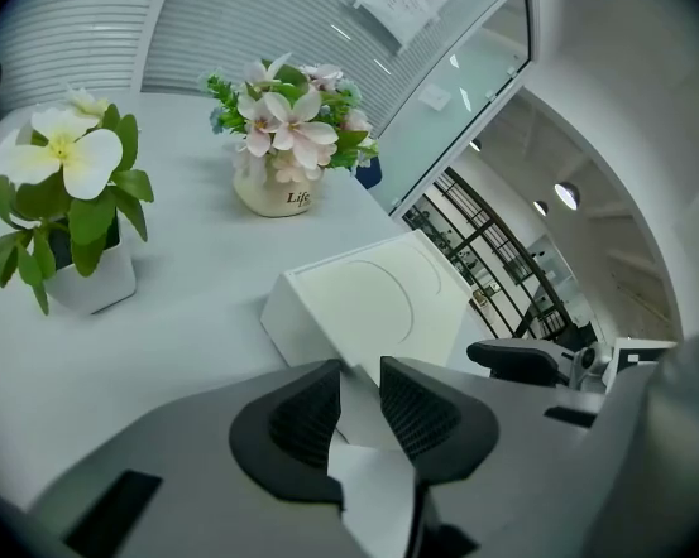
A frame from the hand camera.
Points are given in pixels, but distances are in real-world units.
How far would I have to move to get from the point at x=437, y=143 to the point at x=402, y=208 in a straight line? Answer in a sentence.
The 3D distance between the point at x=437, y=143 and the point at x=402, y=208 comes to 2.6 ft.
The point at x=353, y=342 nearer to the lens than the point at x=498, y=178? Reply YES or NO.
YES
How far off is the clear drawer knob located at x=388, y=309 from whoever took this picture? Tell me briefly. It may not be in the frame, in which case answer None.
None
